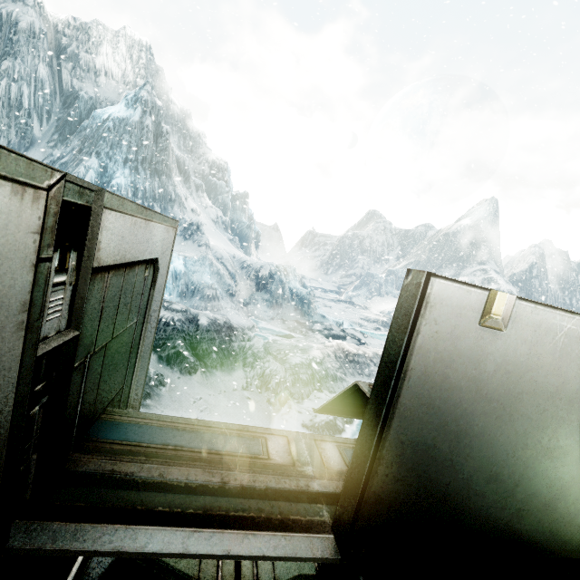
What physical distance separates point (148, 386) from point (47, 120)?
3272 cm

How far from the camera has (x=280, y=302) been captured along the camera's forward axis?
96.3 feet

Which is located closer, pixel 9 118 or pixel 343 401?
pixel 343 401

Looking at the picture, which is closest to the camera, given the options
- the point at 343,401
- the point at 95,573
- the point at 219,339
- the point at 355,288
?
the point at 95,573

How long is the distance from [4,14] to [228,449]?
43.3m

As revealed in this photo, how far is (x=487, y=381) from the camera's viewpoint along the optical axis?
1.30 m

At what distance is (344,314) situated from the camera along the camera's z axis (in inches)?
1629

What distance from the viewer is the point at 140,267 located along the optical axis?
193 cm

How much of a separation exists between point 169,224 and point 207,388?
9675 mm

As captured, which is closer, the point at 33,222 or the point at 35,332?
the point at 33,222

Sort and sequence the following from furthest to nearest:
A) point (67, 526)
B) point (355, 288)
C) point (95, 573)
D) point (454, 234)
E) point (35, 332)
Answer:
point (454, 234) > point (355, 288) > point (95, 573) > point (67, 526) > point (35, 332)

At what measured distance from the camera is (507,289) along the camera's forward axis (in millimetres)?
54000

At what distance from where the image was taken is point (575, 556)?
1578 millimetres

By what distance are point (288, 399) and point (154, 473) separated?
11801 mm

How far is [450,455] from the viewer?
132 centimetres

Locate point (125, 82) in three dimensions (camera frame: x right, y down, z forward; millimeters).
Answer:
(-19533, -24591, 34438)

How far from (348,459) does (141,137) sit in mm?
32746

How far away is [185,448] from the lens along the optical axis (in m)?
1.72

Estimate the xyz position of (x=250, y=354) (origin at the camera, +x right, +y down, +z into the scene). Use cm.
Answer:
(-179, 295, 1320)

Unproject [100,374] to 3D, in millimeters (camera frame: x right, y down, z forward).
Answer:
(-1073, 479, 1640)

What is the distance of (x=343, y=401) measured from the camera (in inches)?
144

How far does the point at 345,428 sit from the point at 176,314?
8506 mm

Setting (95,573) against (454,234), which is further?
(454,234)
